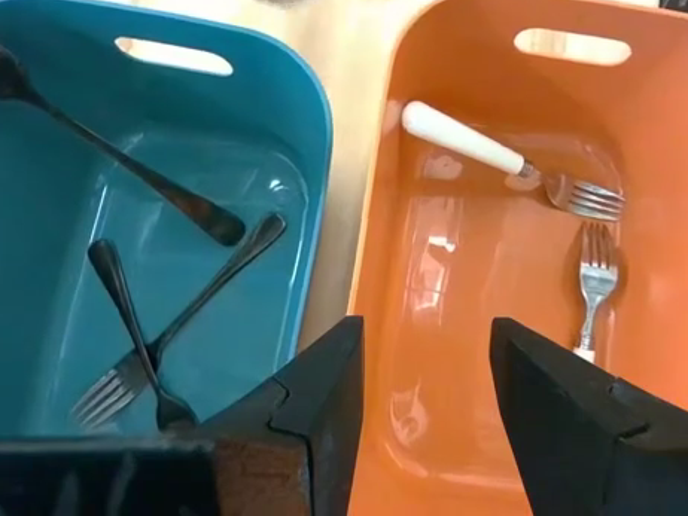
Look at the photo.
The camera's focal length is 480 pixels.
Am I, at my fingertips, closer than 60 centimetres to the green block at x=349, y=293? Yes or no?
The camera can't see the green block from here.
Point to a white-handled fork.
x=478, y=144
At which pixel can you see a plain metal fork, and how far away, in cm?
x=590, y=284, 32.0 centimetres
